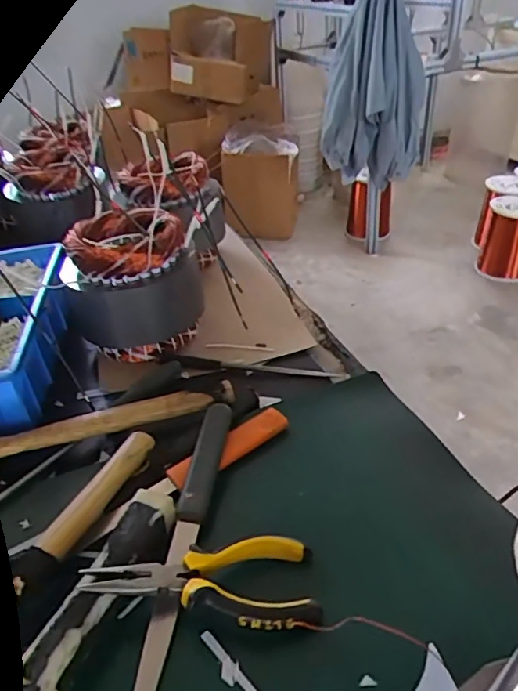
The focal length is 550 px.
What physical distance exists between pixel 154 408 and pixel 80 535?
0.435 ft

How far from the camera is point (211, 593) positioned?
35.3cm

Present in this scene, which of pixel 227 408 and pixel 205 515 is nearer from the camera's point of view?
pixel 205 515

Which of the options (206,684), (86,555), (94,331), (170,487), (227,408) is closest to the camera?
(206,684)

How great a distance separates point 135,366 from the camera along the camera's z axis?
2.146 ft

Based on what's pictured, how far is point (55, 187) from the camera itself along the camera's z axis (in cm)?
85.0

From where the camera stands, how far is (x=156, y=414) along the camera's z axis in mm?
513

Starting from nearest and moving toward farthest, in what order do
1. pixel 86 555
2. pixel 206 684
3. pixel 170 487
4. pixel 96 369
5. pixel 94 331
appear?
pixel 206 684 < pixel 86 555 < pixel 170 487 < pixel 94 331 < pixel 96 369

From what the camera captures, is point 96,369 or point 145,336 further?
point 96,369

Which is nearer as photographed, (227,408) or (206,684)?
(206,684)

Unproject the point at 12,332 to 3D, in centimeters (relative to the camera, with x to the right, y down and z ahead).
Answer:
(-27.1, -1.4, 59.9)

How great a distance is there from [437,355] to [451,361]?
0.057m

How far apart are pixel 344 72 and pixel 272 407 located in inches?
84.05

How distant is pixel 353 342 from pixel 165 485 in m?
1.677

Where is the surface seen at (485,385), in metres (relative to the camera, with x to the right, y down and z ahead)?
(0.736, 0.128, 1.772)

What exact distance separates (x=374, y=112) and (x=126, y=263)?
6.721 feet

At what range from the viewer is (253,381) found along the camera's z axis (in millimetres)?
580

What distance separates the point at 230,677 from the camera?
0.337m

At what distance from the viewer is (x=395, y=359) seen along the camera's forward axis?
194.4 cm

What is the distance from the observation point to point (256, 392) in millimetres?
554

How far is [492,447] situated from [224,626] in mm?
1386

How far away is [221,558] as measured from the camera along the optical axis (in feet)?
1.241

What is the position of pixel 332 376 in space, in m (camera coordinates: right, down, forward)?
(0.076, 0.032, 0.568)
